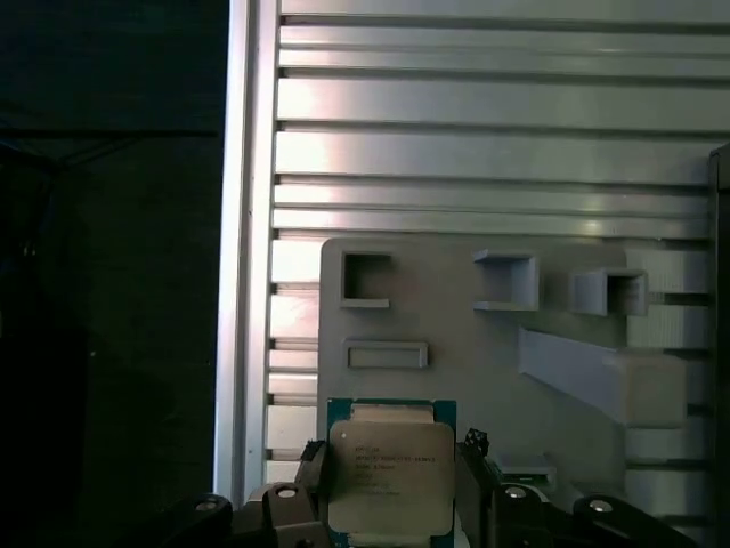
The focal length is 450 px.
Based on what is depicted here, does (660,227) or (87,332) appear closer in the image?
(660,227)

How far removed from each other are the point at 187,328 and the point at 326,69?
964 mm

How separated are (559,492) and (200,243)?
1.04 meters

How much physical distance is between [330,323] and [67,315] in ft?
3.71

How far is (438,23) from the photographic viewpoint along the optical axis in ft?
1.09

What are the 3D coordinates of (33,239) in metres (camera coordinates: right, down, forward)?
(-0.818, -0.102, 1.108)

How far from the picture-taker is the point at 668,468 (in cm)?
32.2

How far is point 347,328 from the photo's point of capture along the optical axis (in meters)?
0.32

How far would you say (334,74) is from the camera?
0.33m

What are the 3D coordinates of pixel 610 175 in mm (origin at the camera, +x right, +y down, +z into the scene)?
(180, -76, 326)

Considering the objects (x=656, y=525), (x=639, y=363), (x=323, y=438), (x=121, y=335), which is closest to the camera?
(x=656, y=525)

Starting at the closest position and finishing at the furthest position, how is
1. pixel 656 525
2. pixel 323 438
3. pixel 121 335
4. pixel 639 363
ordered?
pixel 656 525, pixel 639 363, pixel 323 438, pixel 121 335

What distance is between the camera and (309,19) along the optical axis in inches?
13.17

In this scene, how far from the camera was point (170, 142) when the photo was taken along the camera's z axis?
3.835 ft

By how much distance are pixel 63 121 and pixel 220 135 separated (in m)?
0.43

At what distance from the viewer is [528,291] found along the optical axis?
28.8 cm

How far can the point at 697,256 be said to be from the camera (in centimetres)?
32.4

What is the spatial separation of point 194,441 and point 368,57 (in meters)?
1.08

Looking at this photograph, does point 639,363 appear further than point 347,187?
No

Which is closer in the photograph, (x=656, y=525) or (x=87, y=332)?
(x=656, y=525)

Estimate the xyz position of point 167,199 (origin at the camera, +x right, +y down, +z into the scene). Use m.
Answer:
(-0.509, -0.210, 1.166)

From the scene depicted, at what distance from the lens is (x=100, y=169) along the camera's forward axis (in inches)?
46.28

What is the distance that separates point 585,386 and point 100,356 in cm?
124.0
